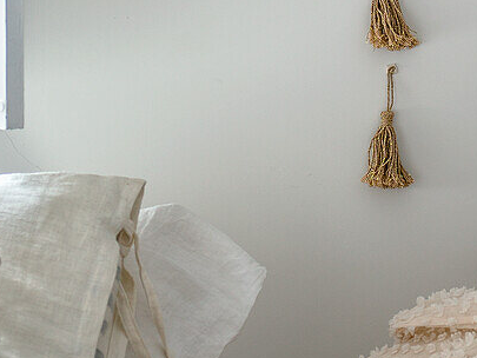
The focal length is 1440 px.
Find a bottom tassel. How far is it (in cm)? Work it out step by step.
Pixel: (386, 148)
Edge pixels: (385, 186), (388, 66)
Apparent size = √((388 − 385)² + (186 − 66)²) = 120 px
Actual size ≈ 15.0 cm
Distance = focal length × actual size ÷ apparent size = 1440 × 15.0 ÷ 120 = 180.0 cm
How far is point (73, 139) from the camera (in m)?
1.88
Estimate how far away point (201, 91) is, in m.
1.87
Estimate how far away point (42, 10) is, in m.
1.88
